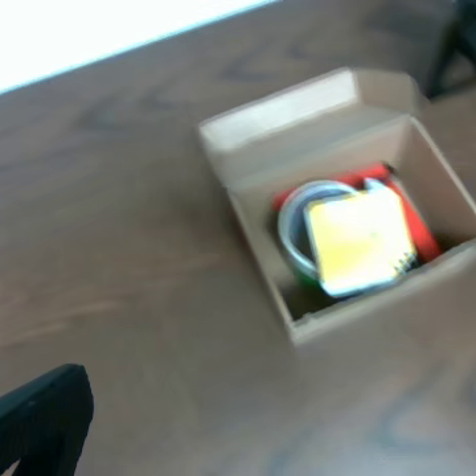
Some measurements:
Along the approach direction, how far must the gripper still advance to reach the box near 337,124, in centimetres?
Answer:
38.6 centimetres in the pointing direction.
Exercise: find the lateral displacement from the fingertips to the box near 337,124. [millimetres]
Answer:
Looks like 54 millimetres right.
